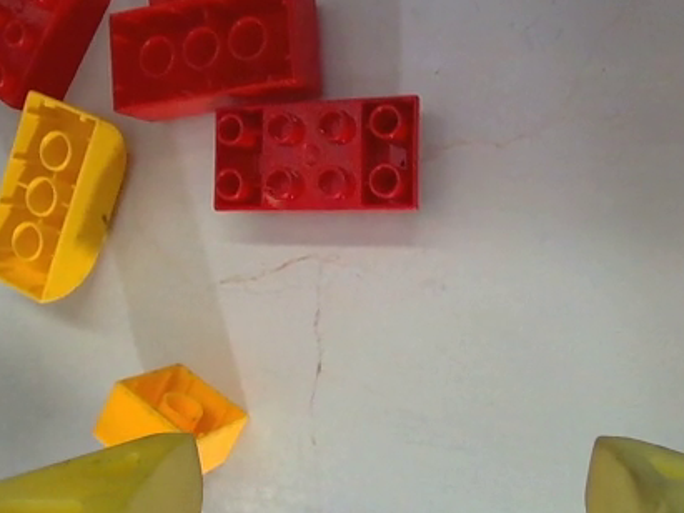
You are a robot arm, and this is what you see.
- After a horizontal flip of the image, would the red two-by-four brick at x=317, y=154 sit on the right side of the small orange brick at x=165, y=400?
- no
- Which way, right or left in the camera's view, would the small orange brick at x=165, y=400 move if kicked on the side turned toward the red two-by-four brick at x=317, y=154?
- left
